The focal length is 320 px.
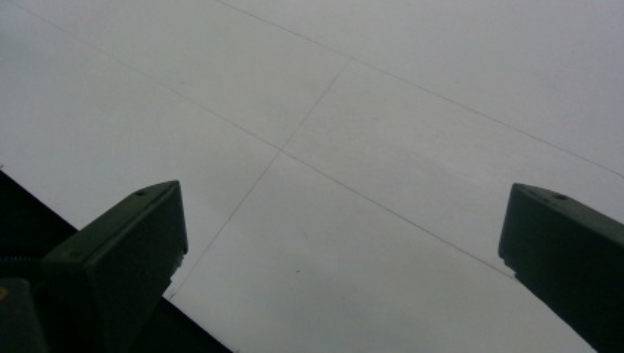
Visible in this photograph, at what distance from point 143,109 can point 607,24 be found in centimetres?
35.5

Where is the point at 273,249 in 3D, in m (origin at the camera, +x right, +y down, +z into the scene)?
(-0.022, 0.042, 0.185)

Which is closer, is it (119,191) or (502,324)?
(502,324)

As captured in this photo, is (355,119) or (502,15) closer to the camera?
(355,119)

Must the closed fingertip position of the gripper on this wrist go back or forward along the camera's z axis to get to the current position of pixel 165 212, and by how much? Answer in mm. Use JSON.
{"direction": "back", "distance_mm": 30}

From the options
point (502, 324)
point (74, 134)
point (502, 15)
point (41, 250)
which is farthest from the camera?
point (502, 15)

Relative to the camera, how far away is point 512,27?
0.25 meters

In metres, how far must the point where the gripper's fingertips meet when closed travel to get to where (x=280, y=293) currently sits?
0.09

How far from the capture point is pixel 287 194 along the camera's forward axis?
0.20 m

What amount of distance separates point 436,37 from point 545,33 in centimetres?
8.3

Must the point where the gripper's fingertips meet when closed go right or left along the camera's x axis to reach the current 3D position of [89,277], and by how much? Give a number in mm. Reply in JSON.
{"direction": "left", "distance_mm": 47}

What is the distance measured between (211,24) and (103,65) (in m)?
0.09

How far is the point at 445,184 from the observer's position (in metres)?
0.20

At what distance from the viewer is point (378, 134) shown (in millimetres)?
213

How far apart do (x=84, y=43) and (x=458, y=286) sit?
12.78 inches

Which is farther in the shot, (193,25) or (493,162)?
(193,25)

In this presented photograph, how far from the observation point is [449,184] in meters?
0.20

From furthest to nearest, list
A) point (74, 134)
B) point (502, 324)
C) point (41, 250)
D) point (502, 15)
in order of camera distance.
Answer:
point (502, 15) > point (74, 134) > point (41, 250) > point (502, 324)

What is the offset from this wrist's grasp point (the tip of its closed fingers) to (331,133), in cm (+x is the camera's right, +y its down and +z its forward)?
(0.5, -3.5, 10.3)

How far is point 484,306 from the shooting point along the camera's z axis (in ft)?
0.56

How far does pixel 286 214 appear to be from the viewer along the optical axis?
194 millimetres

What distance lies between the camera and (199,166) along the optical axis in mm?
209

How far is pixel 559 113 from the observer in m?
0.21

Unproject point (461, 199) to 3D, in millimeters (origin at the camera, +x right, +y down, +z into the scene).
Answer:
(91, 14, 193)

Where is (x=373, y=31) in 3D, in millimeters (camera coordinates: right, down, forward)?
(48, -114, 251)

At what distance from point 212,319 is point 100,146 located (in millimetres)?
141

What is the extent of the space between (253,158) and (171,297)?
9.5 centimetres
